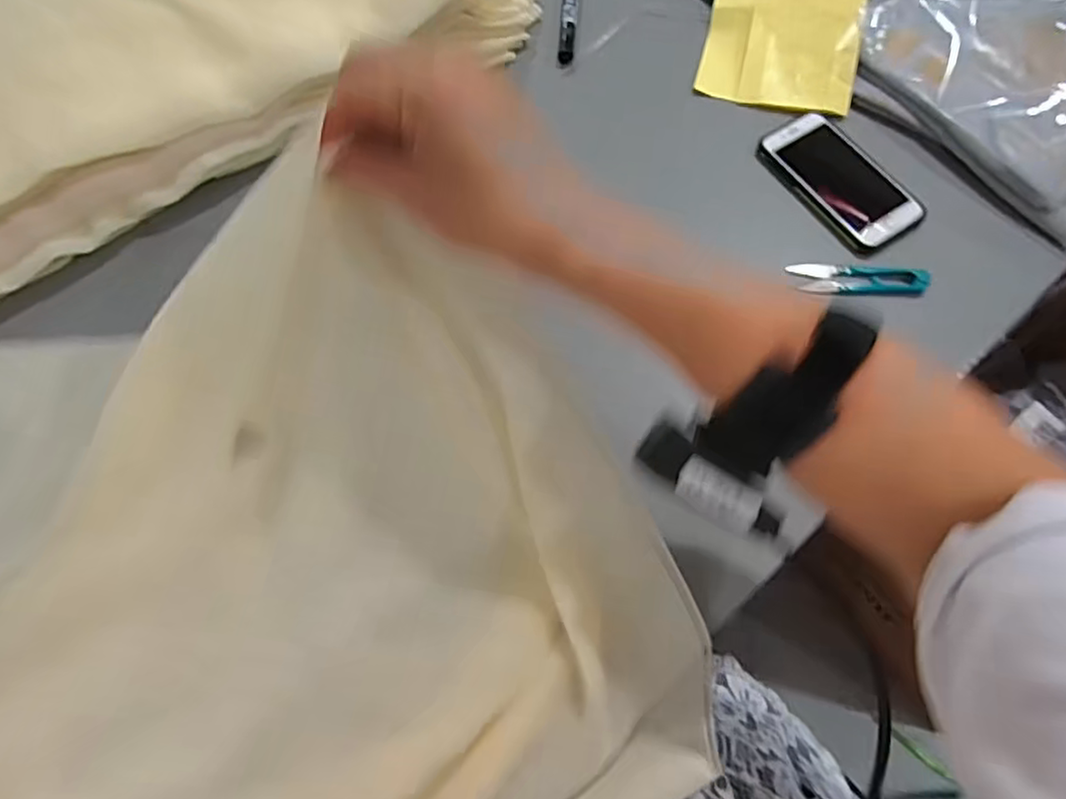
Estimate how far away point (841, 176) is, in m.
0.525
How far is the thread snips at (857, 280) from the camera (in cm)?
49.3
